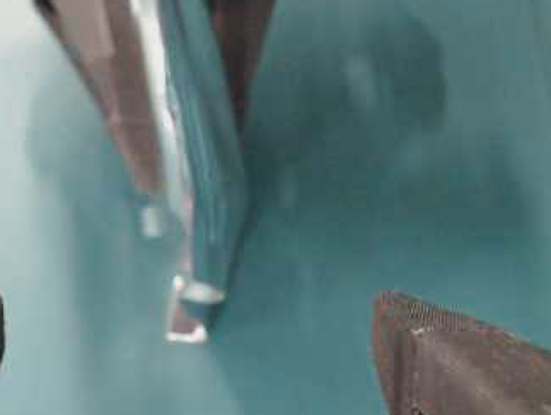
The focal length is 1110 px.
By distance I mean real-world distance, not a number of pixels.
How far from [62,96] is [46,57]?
0.018 metres

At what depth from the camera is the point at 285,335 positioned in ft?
1.293

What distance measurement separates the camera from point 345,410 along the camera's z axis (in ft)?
1.266

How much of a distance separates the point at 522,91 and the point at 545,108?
1.0cm

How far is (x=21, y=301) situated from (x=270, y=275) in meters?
0.091

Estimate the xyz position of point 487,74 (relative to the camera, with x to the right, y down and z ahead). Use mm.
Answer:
(80, -50, 430)

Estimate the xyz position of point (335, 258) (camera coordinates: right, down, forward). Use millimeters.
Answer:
(22, 19, 404)

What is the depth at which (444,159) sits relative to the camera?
418 millimetres

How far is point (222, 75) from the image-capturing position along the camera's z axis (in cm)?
34.4

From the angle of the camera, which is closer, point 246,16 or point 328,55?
point 246,16

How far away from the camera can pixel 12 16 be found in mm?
432

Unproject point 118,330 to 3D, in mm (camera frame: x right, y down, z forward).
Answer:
(-56, 44, 392)

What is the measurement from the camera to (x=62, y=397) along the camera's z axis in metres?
0.384

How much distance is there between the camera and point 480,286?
1.320 ft

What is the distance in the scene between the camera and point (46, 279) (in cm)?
39.8

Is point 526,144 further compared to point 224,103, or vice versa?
point 526,144

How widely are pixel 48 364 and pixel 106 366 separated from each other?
0.82 inches

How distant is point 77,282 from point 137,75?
86 mm

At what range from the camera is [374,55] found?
432 millimetres

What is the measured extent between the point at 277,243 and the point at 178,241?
0.118 ft
